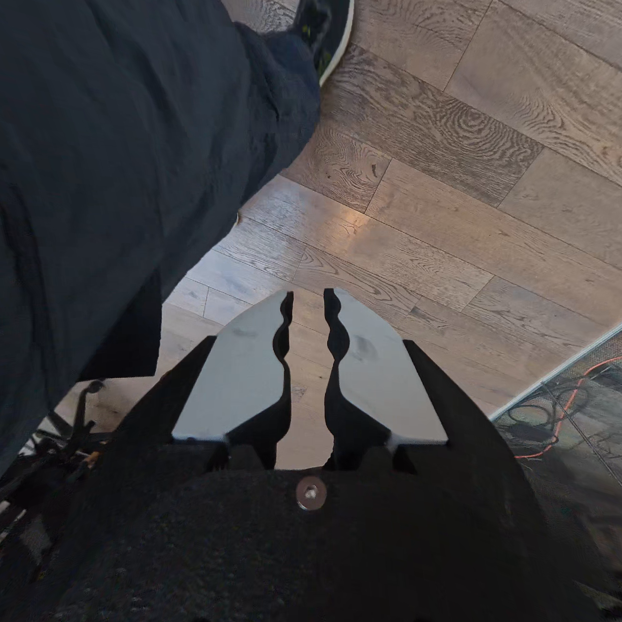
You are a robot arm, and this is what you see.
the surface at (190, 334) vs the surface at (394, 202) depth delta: 417 millimeters
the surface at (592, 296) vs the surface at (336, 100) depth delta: 177 millimeters
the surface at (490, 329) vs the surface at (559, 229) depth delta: 210 millimeters
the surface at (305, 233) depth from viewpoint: 882 millimeters
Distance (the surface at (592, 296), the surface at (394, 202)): 731 millimeters
